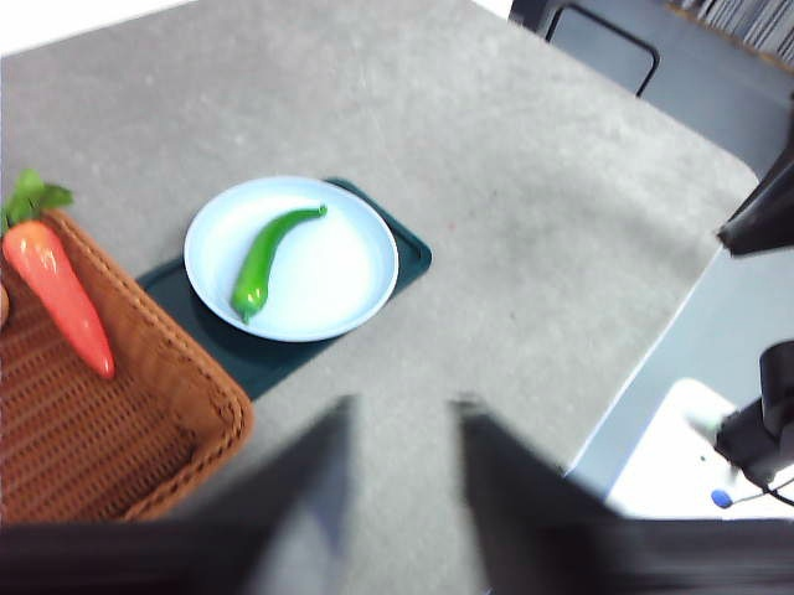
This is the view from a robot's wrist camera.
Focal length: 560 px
Is the width of the plate at pixel (335, 265) above 40 cm?
A: No
B: Yes
A
Looking at this photo, is the carrot at pixel (34, 251) or the plate at pixel (335, 265) farther from where the picture was taken?
A: the plate
B: the carrot
A
Camera distance of the pepper at pixel (249, 296)?
A: 51 cm
B: 170 cm
C: 114 cm
D: 76 cm
A
